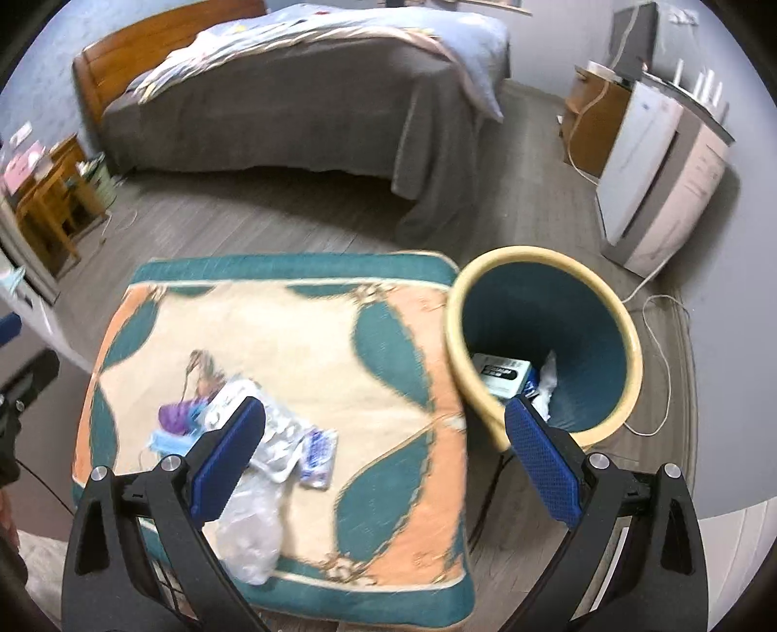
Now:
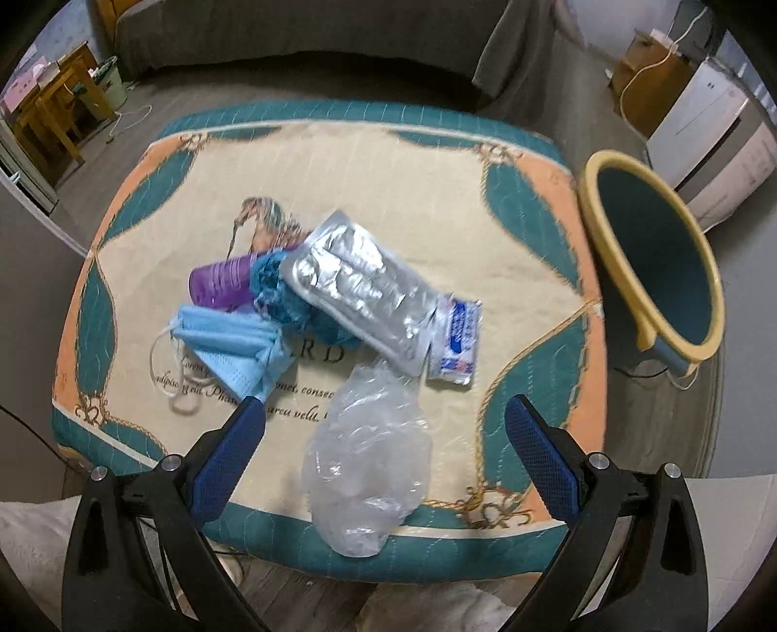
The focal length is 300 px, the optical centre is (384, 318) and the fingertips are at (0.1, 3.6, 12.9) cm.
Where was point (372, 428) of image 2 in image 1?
[242, 510]
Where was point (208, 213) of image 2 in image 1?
[170, 359]
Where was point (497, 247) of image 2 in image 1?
[357, 382]
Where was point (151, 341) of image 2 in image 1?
[139, 448]
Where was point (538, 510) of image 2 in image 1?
[385, 575]
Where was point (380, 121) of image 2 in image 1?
[281, 278]
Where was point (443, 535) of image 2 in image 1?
[312, 582]
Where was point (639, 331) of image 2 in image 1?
[493, 437]
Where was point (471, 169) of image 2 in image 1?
[345, 313]
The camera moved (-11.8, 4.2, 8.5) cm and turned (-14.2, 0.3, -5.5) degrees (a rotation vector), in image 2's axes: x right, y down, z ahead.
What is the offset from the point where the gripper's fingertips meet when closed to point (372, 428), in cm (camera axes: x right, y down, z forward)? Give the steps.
Same point in image 1: (242, 510)
Lens distortion: too large to triangulate
Depth: about 13.0 cm
Right of the camera: about -0.5 cm
Down from the camera: about 5.0 cm
Offset = (right, down, depth) - fingertips = (-0.5, 5.0, 13.0) - (0.1, 3.6, 12.9) = (-0.6, 1.4, 0.1) cm
Would closing now pinch that exact spot? maybe
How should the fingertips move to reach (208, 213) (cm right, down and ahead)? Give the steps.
Same point in image 1: (170, 359)
Lens distortion: too large to triangulate
Depth: about 21.9 cm
Right of the camera: about -15.5 cm
Down from the camera: about -9.2 cm
Offset = (right, down, depth) - fingertips = (-15.5, -9.2, 21.9) - (0.1, 3.6, 12.9) = (-15.6, -12.8, 9.0) cm
Would closing now pinch that exact spot? no
